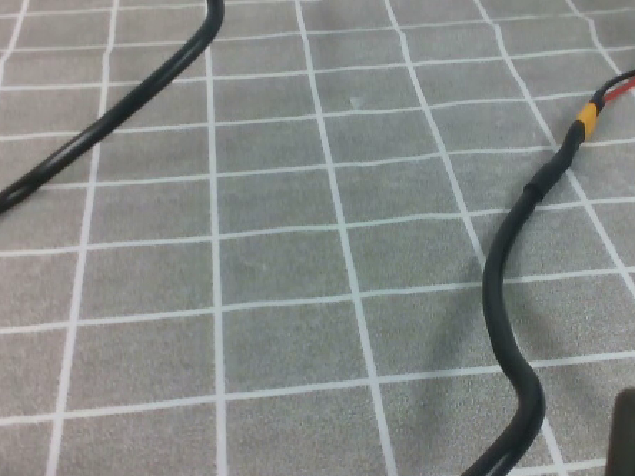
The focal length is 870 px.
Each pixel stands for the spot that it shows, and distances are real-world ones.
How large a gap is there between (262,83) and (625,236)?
7.07 inches

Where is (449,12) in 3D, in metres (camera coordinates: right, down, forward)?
(0.067, -0.114, 0.441)

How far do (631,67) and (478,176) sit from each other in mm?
108

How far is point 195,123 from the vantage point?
0.383m

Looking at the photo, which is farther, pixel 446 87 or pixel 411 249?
pixel 446 87

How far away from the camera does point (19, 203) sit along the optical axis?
1.141 ft

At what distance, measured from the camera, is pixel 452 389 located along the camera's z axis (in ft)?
0.856

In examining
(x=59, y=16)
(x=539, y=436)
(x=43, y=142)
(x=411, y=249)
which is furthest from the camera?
(x=59, y=16)

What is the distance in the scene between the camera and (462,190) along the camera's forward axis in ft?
1.091

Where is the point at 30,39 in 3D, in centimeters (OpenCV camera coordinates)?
(-14.3, -9.9, 44.9)

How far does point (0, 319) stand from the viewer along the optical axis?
11.92 inches

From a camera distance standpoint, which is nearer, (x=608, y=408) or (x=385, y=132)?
(x=608, y=408)

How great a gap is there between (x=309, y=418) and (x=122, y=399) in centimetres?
5.9

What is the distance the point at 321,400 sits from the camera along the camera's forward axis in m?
0.263

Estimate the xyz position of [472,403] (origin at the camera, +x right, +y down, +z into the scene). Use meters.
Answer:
(0.046, 0.049, 0.256)

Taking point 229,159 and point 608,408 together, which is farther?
point 229,159

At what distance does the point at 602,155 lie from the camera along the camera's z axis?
34.4 centimetres

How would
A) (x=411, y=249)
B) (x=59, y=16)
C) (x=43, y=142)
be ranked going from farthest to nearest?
(x=59, y=16) → (x=43, y=142) → (x=411, y=249)

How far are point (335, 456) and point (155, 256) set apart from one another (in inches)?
4.40

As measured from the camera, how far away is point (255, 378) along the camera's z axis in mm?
273

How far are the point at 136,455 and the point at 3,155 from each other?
0.173m

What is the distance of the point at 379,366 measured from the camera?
0.271 metres

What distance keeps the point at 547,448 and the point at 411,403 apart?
4.1 cm
